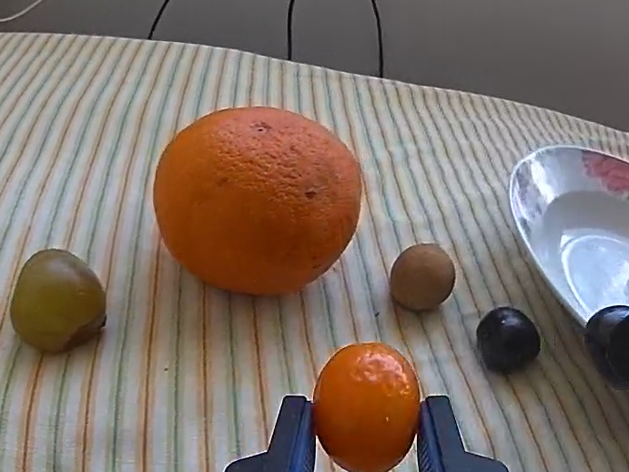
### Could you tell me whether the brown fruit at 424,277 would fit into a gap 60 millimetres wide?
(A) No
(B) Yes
(B)

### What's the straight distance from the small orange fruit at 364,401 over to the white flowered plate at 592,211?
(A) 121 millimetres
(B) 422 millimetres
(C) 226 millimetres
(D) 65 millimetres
(C)

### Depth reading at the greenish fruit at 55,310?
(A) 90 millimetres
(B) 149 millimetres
(B)

